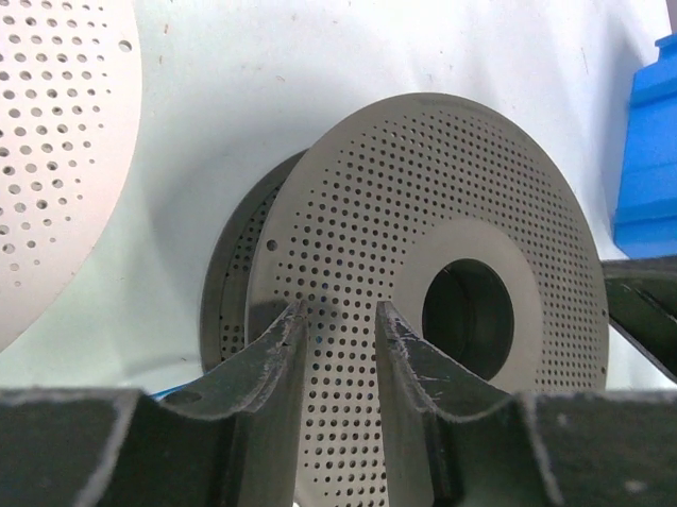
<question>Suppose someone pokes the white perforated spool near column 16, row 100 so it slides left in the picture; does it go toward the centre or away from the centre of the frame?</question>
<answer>away from the centre</answer>
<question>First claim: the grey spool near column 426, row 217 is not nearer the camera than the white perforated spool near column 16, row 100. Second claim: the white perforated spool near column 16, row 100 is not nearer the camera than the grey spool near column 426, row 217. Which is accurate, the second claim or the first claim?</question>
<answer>the first claim</answer>
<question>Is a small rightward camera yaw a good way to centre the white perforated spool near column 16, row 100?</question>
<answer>no</answer>
